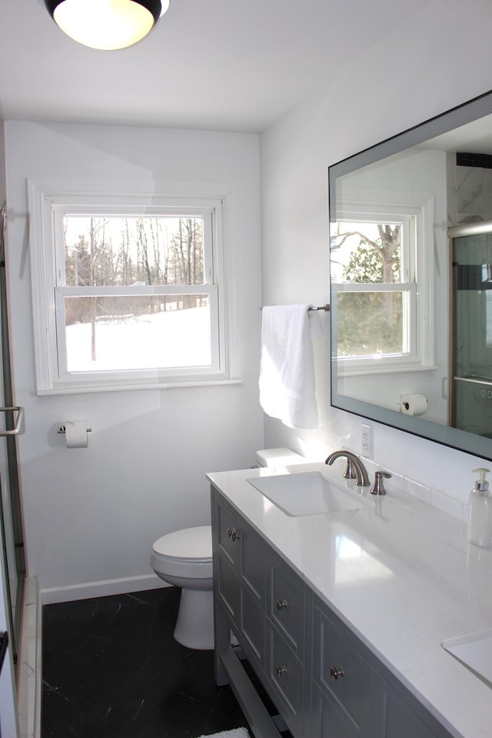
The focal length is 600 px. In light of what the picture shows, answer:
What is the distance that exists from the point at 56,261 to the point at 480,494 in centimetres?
229

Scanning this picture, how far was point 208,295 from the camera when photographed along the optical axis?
127 inches

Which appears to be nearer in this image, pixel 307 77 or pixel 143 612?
pixel 307 77

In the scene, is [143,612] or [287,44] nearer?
[287,44]

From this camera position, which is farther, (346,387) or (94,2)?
(346,387)

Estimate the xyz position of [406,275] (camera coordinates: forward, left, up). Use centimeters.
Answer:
(188, -50, 29)

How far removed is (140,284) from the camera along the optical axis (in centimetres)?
310

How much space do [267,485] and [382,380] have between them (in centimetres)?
59

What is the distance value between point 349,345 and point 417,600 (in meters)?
1.15

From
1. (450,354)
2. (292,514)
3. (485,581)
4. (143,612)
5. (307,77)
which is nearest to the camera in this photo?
(485,581)

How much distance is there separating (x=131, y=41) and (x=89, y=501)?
2.19m

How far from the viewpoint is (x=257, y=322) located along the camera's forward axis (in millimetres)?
3248

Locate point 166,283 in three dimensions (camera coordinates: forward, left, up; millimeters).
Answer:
(3153, 417, 448)

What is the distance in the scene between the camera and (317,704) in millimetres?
1452

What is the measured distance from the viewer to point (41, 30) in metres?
1.87

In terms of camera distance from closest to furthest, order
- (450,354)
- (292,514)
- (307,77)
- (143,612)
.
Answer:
(450,354) < (292,514) < (307,77) < (143,612)

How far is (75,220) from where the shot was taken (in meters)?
3.01

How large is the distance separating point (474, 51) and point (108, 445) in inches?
91.6

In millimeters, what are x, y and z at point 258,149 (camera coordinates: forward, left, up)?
(3157, -67, 1151)

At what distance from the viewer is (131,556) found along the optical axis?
10.3ft

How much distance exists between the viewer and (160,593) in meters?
3.13

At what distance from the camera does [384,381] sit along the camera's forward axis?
6.67ft

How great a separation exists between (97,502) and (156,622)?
2.16 ft
